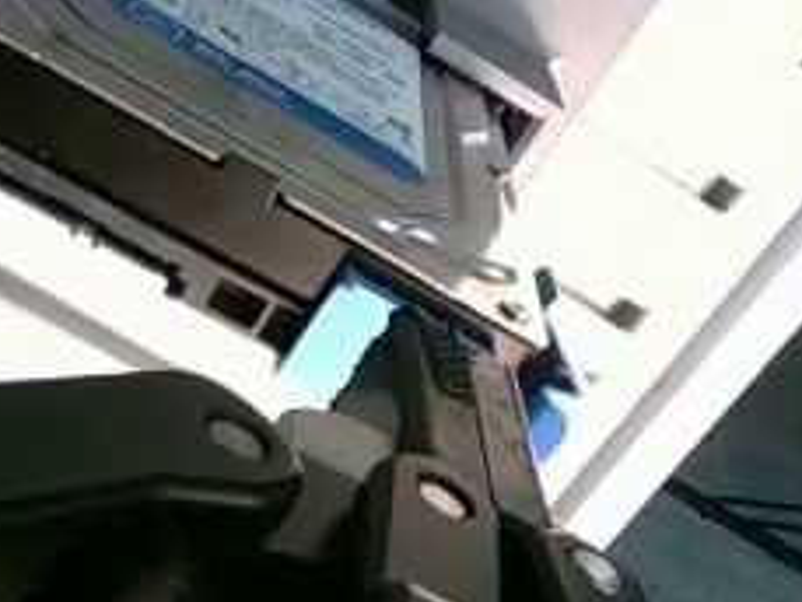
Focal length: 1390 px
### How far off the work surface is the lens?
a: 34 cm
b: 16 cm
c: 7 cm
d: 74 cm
a

